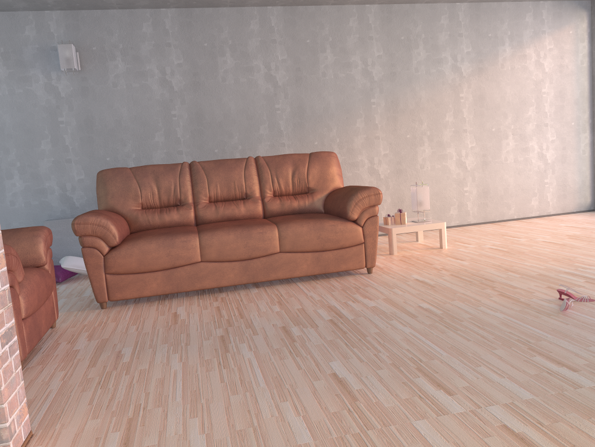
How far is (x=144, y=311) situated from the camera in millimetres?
3349

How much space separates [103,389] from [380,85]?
4383mm

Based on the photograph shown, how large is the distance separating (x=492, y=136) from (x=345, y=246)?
3.05 m

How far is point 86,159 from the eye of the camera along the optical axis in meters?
4.99

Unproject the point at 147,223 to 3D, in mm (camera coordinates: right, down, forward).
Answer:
(-1176, -2, 4052)

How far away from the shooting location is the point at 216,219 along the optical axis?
4160 mm

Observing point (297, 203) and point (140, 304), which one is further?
point (297, 203)

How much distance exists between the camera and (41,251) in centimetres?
296

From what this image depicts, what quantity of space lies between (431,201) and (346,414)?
4.35 meters

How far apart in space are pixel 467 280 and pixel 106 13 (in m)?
4.07

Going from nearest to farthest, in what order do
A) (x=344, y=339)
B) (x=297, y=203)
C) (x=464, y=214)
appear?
1. (x=344, y=339)
2. (x=297, y=203)
3. (x=464, y=214)

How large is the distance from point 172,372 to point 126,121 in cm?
340

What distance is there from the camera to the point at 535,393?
1.81 meters

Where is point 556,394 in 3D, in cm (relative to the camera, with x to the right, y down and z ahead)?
(90, 59, 179)

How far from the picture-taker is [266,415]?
1.81 metres

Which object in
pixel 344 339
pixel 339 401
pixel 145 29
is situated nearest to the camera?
pixel 339 401

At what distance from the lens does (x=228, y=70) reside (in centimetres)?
520

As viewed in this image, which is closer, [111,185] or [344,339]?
[344,339]

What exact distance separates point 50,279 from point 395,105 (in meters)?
3.97

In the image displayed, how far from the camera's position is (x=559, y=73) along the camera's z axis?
6.01 meters

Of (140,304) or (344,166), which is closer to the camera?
(140,304)

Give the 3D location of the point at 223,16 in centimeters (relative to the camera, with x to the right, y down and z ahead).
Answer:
(-74, -206, 514)

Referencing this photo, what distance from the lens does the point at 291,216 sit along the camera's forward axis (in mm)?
4128
